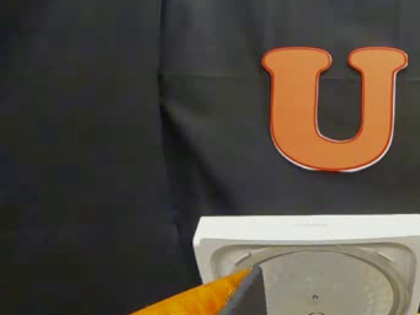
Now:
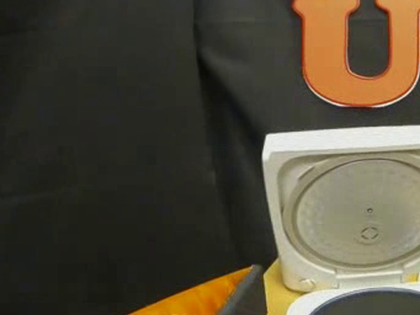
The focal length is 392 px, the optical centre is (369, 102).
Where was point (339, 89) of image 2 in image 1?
[307, 151]
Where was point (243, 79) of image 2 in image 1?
[207, 135]
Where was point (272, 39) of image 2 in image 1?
[240, 96]
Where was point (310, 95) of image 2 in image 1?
[277, 156]
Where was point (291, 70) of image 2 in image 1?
[258, 129]
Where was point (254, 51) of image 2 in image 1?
[220, 105]
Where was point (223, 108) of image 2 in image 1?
[187, 163]
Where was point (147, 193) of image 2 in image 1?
[106, 245]
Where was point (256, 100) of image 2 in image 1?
[220, 158]
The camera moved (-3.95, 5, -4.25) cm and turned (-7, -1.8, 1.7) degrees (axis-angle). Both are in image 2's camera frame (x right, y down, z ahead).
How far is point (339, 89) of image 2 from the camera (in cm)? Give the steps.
Same point in image 1: (307, 151)
Lens distortion: too large to triangulate
Depth ≈ 88.2 cm
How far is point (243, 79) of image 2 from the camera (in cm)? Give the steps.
Same point in image 1: (207, 135)
Lens distortion: too large to triangulate
Depth ≈ 89.2 cm
